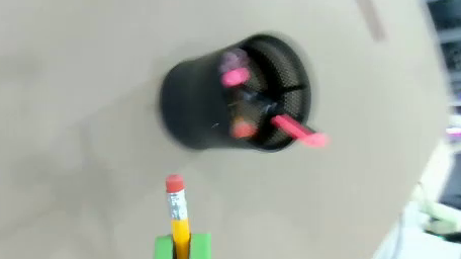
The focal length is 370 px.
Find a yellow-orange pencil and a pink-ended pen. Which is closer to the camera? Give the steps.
Yellow-orange pencil: pixel (175, 190), depth ≈ 14.5 cm
Pink-ended pen: pixel (316, 140), depth ≈ 24.5 cm
Comparison: 14.5 < 24.5
Closer to the camera: yellow-orange pencil
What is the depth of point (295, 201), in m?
0.396
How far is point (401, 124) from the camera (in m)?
0.498
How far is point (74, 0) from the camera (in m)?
0.270
